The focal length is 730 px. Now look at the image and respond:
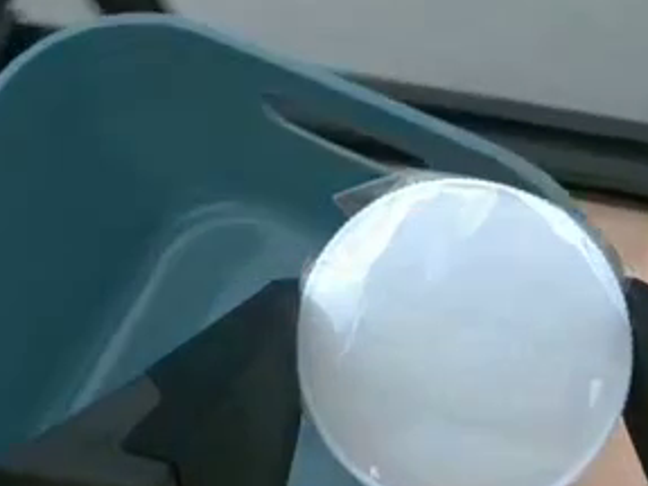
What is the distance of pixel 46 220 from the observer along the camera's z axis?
0.644 ft

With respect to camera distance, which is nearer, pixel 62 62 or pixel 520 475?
pixel 520 475

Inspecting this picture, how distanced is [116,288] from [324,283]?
130mm

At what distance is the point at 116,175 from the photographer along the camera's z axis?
208 mm

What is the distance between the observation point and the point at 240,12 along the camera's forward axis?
1274 millimetres

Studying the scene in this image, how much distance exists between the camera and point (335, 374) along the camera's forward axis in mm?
106

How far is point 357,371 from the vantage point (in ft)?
0.345

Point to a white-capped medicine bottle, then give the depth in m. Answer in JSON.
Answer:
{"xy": [461, 342], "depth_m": 0.103}

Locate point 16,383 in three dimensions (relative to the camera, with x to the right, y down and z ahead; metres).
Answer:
(-0.082, 0.037, 0.208)

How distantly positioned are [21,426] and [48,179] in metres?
0.072

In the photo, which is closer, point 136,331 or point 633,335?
point 633,335

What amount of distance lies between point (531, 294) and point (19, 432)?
16.7cm

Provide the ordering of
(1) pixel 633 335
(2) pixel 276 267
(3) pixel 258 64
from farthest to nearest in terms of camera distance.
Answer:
(2) pixel 276 267
(3) pixel 258 64
(1) pixel 633 335

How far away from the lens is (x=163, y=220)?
22.6 centimetres

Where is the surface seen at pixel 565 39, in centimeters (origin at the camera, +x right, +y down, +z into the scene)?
(39.3, -33.0, 113.6)

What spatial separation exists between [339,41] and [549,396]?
117.4 centimetres

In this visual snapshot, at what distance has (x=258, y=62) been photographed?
0.167m

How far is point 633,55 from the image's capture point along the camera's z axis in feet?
3.623
